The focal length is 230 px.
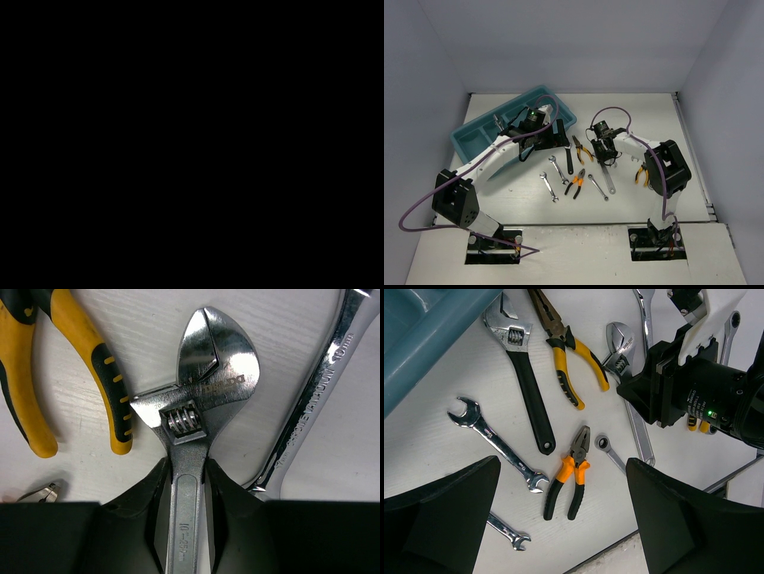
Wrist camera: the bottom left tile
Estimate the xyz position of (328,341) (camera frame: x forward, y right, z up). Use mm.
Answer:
(112, 68, 43)

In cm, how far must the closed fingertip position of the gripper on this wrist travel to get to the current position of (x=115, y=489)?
5.6

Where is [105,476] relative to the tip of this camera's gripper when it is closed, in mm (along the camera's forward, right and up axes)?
(8, -55, -10)

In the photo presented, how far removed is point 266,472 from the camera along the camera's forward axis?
0.149m

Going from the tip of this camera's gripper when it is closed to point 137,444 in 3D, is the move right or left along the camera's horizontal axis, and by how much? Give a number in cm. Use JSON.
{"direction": "left", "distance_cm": 3.1}

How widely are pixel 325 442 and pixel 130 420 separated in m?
0.115

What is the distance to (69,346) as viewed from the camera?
0.118m

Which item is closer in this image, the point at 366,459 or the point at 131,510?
the point at 131,510

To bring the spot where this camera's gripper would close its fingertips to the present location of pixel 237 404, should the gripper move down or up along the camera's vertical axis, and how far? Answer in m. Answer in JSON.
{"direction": "up", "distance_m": 0.034}

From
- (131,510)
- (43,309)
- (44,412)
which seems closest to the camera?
(131,510)

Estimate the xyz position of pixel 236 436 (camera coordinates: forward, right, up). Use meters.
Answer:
(0.140, 0.029, -0.003)

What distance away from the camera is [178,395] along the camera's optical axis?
11.6 centimetres

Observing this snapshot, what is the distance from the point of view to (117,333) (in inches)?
4.52

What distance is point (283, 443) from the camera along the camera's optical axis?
5.46 inches

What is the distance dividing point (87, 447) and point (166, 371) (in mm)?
71

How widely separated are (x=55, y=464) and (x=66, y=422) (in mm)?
34

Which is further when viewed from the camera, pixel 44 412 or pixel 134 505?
pixel 44 412

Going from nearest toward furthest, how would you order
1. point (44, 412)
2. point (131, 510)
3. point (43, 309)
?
1. point (131, 510)
2. point (43, 309)
3. point (44, 412)

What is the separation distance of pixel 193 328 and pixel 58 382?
0.260ft

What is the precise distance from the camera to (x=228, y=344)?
0.344 ft

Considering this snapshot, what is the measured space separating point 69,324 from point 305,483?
0.162m

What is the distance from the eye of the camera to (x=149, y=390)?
4.93 inches

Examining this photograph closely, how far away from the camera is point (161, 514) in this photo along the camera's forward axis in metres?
0.097

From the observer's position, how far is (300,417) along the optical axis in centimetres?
13.0

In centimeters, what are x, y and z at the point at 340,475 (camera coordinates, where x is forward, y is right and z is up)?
(15.1, 9.9, -2.9)

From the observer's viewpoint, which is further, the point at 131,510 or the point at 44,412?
the point at 44,412

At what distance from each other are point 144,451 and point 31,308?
0.091m
